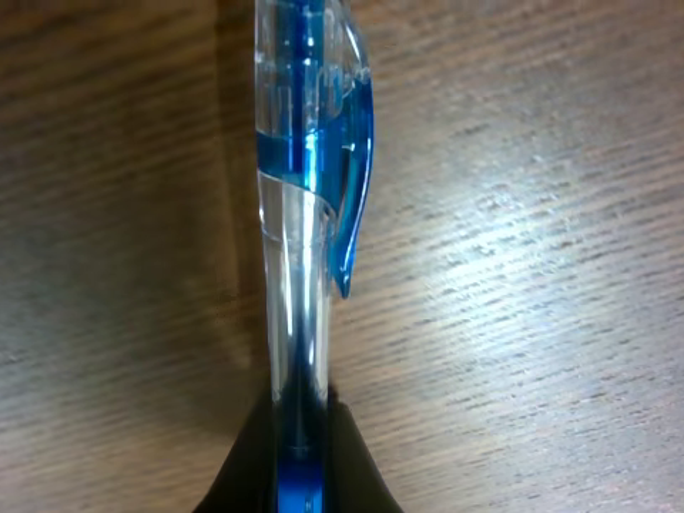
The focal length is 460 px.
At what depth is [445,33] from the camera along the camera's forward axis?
0.216ft

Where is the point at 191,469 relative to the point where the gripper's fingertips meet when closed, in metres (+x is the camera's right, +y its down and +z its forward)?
(-0.024, 0.012, 0.004)

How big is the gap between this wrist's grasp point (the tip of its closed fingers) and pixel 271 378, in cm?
1.5

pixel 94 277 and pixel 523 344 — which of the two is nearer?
pixel 94 277

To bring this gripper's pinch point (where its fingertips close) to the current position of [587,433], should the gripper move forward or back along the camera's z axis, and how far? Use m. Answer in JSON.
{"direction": "forward", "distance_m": 0.018}

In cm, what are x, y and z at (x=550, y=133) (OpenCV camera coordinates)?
(3.3, -1.9, 7.6)

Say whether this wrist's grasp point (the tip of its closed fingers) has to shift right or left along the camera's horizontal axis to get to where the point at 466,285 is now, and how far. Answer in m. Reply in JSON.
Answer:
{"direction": "right", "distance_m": 0.031}

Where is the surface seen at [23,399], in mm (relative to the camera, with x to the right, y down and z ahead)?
(-61, 28, 83)

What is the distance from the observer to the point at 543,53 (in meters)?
0.07

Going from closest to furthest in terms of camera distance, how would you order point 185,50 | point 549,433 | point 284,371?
point 185,50
point 284,371
point 549,433

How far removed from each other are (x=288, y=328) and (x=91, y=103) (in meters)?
0.05

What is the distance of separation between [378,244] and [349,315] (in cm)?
1.5

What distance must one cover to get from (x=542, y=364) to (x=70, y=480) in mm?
104

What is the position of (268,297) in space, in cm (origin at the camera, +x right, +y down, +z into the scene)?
(-1.3, 0.7, 8.0)

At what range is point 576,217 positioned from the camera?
0.08 m

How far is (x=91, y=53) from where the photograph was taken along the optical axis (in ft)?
0.19

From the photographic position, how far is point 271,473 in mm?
72

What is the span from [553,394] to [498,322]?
0.03m

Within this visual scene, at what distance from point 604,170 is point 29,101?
3.52 inches

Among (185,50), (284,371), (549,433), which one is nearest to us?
(185,50)

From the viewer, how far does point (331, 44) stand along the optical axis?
6.2 cm

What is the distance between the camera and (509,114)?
0.07 meters

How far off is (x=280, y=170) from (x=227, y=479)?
4.4 cm

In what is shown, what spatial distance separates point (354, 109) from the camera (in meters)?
0.07

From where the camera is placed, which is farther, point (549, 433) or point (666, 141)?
point (549, 433)

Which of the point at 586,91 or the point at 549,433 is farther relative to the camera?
the point at 549,433

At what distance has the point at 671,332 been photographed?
10.0cm
